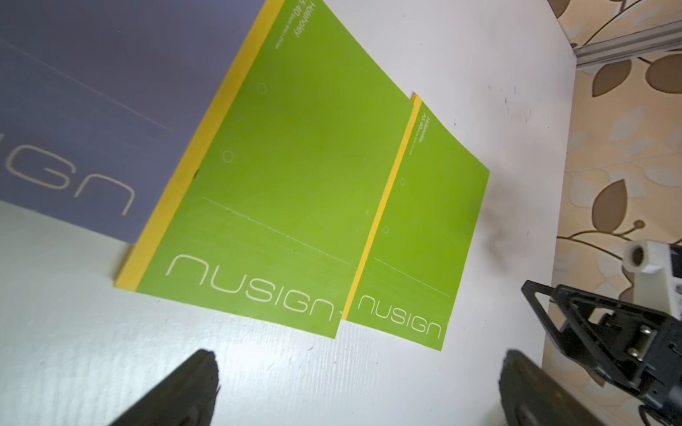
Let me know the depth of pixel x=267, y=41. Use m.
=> 0.189 metres.
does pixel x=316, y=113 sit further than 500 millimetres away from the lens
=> No.
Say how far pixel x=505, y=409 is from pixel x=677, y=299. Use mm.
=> 302 millimetres.
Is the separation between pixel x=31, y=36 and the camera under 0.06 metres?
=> No.
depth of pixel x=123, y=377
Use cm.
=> 16.3 centimetres.
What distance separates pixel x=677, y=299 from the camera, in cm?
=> 24.7 centimetres.
